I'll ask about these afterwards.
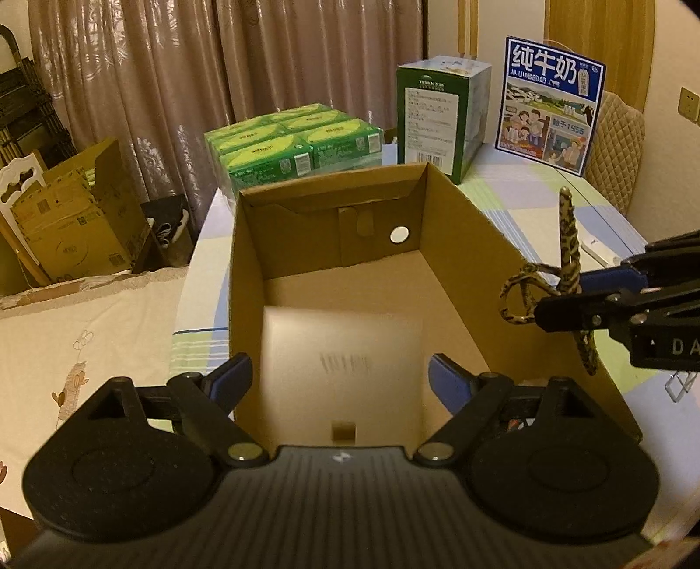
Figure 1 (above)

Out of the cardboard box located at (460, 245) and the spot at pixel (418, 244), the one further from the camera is the spot at pixel (418, 244).
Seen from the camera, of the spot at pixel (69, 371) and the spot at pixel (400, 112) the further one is the spot at pixel (69, 371).
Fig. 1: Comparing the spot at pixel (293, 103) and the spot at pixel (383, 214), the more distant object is the spot at pixel (293, 103).
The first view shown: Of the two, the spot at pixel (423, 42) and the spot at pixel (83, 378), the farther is the spot at pixel (423, 42).
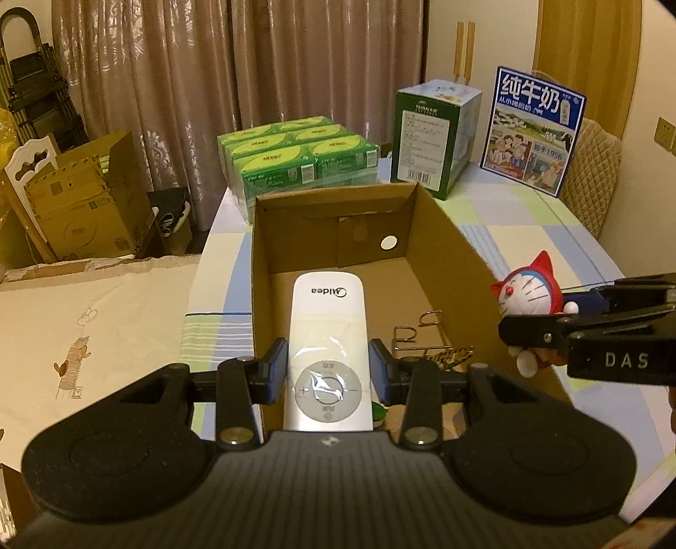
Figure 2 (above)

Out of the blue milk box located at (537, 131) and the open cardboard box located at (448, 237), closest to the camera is the open cardboard box.
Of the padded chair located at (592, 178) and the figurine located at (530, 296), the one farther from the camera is the padded chair.
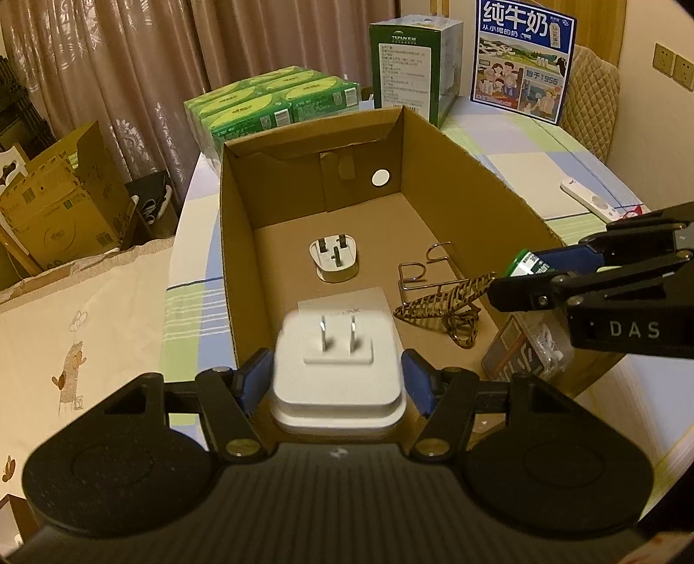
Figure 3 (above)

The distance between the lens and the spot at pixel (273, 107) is forty-four centimetres.
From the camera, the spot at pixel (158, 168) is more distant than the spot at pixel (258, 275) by one hundred ten centimetres.
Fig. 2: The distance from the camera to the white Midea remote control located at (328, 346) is fifteen centimetres.
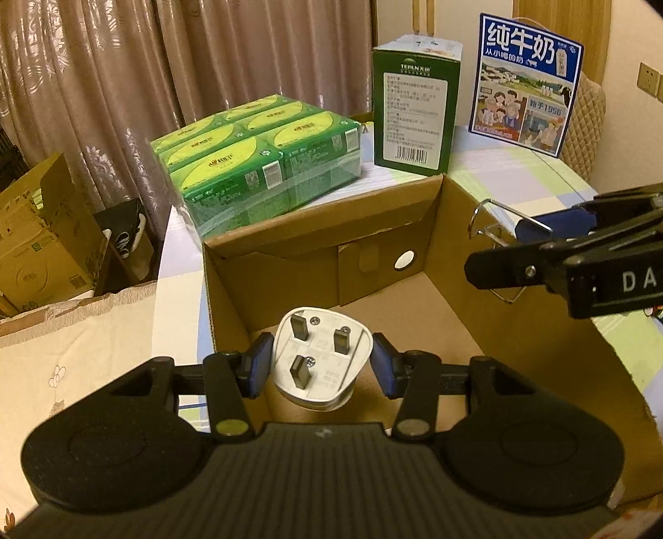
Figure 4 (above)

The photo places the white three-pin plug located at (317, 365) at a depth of thirteen centimetres.
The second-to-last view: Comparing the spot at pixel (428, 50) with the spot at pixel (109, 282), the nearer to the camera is the spot at pixel (428, 50).
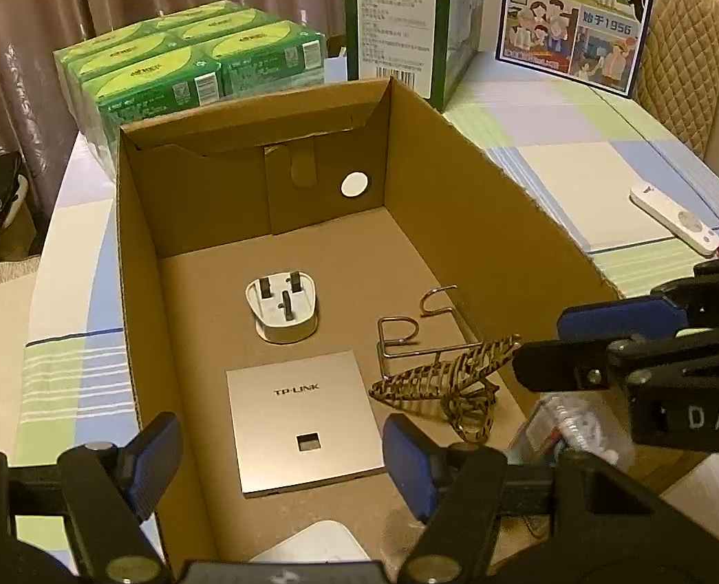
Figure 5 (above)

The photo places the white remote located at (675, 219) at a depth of forty-six centimetres.
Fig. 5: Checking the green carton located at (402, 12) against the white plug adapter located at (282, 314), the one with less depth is the white plug adapter.
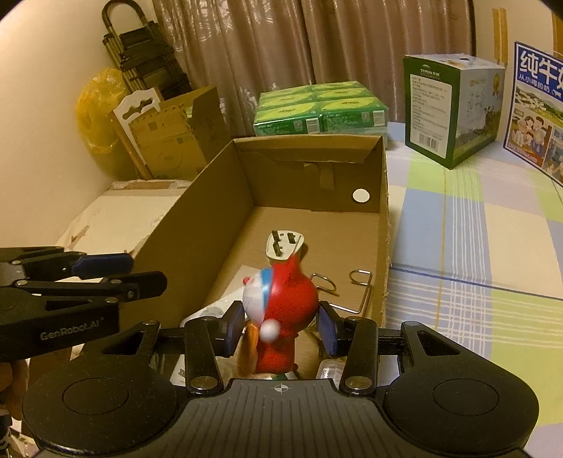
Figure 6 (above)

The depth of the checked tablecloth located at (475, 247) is thirty centimetres.
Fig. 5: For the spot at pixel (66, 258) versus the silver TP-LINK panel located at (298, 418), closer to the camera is the silver TP-LINK panel located at (298, 418).
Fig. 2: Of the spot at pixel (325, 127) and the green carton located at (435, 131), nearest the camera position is the green carton located at (435, 131).
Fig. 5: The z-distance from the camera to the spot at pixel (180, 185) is thirty-six centimetres.
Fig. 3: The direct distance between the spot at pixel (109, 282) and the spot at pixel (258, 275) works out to sixty-eight centimetres.
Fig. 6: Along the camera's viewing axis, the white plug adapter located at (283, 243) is thirty-four centimetres out.
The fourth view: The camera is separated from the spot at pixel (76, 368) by fifty-four centimetres.
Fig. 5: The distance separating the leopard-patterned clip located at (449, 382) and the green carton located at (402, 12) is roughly forty-two centimetres.
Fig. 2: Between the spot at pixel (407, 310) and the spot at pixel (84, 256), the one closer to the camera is the spot at pixel (407, 310).
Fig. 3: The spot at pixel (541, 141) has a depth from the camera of fifty-two centimetres.
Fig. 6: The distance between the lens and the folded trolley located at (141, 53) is one hundred nineteen centimetres.
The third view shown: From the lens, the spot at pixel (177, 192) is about one hundred fifty-one centimetres away.
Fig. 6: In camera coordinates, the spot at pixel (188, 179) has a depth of one hundred twenty centimetres.
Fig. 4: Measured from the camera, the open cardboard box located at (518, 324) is twenty-one centimetres away.
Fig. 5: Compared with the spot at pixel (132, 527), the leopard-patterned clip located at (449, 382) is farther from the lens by twenty-four centimetres.
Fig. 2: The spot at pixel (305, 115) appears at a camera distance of one hundred forty-three centimetres.
